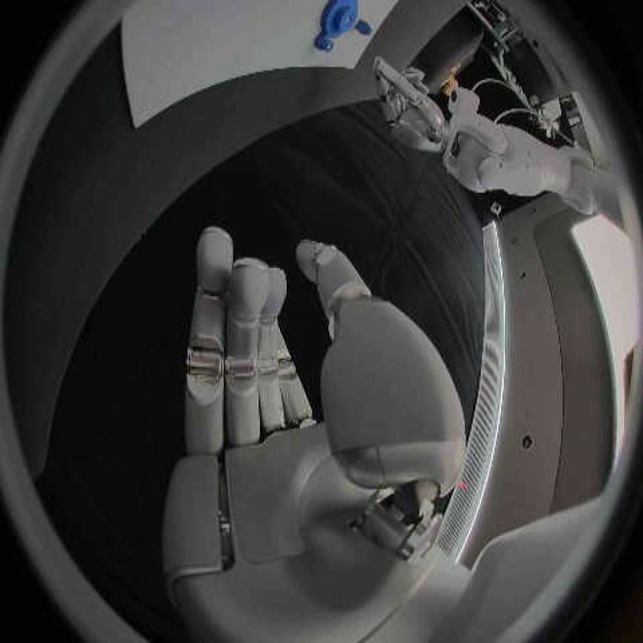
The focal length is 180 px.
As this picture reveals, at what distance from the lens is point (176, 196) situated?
0.167m

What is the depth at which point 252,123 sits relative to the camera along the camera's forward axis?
7.43 inches

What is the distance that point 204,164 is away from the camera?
17.3cm

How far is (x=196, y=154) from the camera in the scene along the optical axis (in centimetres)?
15.1

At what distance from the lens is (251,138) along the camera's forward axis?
8.33 inches

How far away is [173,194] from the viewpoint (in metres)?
0.162
